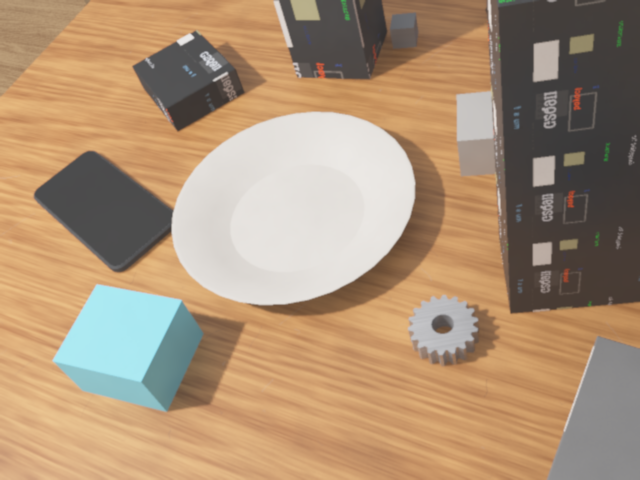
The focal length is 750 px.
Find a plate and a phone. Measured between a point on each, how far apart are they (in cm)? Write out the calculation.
Plate: pixel (293, 208), depth ~ 59.3 cm
Phone: pixel (105, 210), depth ~ 63.2 cm
Difference in the image plane ~ 15.9 cm
Depth difference = 63.2 - 59.3 = 3.9 cm
Distance = sqrt(difference in the image plane**2 + depth difference**2) = sqrt(15.9**2 + 3.9**2) = 16.4 cm
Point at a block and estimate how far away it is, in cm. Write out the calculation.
Pixel: (130, 346)
Edge pixels: (77, 319), (185, 370)
Apparent size = sqrt((185 - 77)**2 + (370 - 319)**2) = 119 px
Actual size ~ 8.2 cm
Depth = focal length * actual size / apparent size = 750 * 8.2 / 119 = 51.7 cm
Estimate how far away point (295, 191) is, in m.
0.604
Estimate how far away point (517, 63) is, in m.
0.335
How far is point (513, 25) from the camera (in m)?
0.320
